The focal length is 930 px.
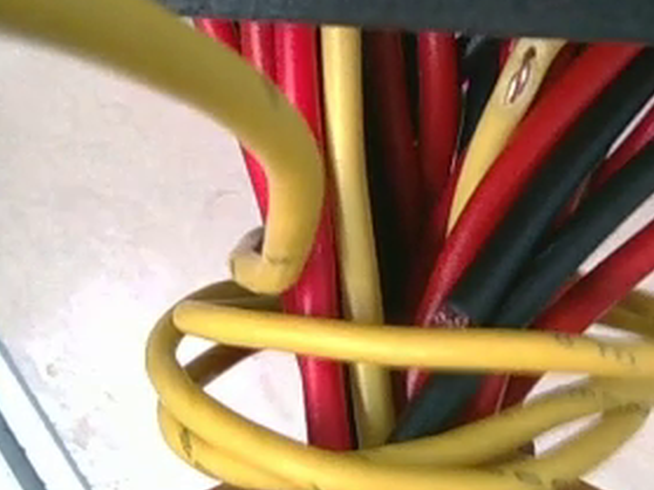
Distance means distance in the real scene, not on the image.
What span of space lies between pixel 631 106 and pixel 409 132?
0.018 m

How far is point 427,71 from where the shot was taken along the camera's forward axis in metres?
0.072

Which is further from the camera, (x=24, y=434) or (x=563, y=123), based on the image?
(x=24, y=434)

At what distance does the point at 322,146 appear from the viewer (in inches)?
2.62

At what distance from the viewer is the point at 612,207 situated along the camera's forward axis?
0.067 m

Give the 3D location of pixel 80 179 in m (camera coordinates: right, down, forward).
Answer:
(-0.084, -0.023, 0.324)

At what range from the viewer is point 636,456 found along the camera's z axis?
0.870 feet

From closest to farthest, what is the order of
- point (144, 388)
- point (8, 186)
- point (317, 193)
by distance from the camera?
1. point (317, 193)
2. point (144, 388)
3. point (8, 186)

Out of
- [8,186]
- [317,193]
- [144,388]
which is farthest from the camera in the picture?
[8,186]

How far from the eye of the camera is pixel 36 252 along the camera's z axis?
0.324 metres

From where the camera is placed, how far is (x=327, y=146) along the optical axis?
67mm

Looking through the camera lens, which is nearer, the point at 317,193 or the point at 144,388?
the point at 317,193

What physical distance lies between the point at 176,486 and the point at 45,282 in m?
0.082

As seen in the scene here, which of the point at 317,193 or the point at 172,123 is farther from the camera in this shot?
the point at 172,123

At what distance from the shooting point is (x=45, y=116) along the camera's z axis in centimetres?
33.1

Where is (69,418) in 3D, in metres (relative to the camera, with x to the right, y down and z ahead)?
(-0.083, 0.055, 0.311)

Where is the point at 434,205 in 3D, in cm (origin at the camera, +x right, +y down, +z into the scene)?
(0.9, -0.3, 7.3)

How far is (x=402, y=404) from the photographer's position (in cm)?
6.8

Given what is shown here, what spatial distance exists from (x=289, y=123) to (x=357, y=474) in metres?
0.025

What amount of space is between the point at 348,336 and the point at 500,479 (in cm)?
1.4

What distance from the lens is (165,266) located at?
1.020ft

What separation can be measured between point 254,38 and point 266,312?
2.0 cm
